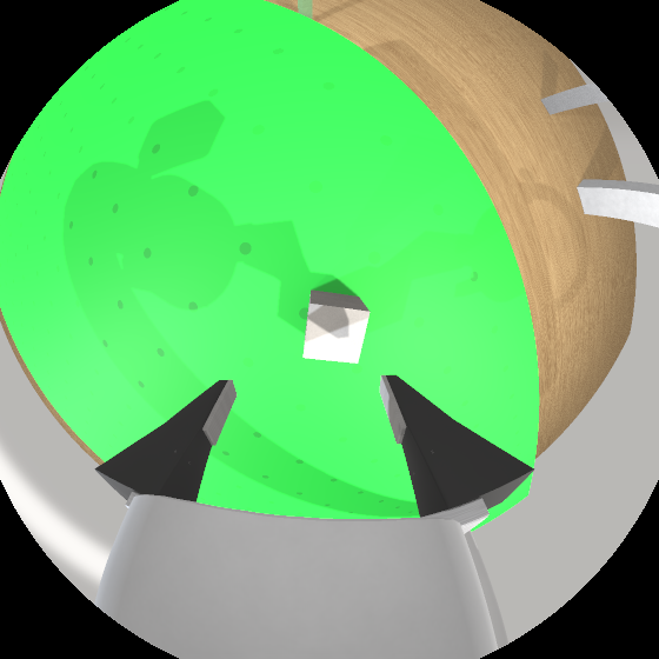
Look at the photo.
Input: Which is nearer to us in this shot, the spot at <182, 390> or the cube at <334, 327>?
Output: Checking the spot at <182, 390> against the cube at <334, 327>, the one with less depth is the cube at <334, 327>.
Input: Work out how far the spot at <112, 432> is from the cube at <334, 327>.
Output: The 3D distance between the spot at <112, 432> and the cube at <334, 327> comes to 14.6 inches.
Input: What's the distance between the spot at <340, 467> and the spot at <284, 98>?
Output: A straight line from the spot at <340, 467> to the spot at <284, 98> would be 13.3 inches long.
Input: What's the distance from my viewpoint to the spot at <84, 386>?
Output: In camera coordinates, the spot at <84, 386> has a depth of 6.5 inches.
Input: please estimate depth for the spot at <340, 467>
Output: The image puts the spot at <340, 467> at a depth of 8.7 inches.
Input: Need the closer of the spot at <193, 119> and the spot at <112, 432> to the camera.
Output: Of the spot at <193, 119> and the spot at <112, 432>, the shallower in depth is the spot at <193, 119>.
Input: distance from the spot at <84, 386> to the spot at <193, 119>?
Output: Measured point to point, the spot at <84, 386> and the spot at <193, 119> are 13.3 inches apart.
Input: What distance separates the spot at <171, 285> from the camera?
Output: The camera's distance to the spot at <171, 285> comes out to 5.3 inches.
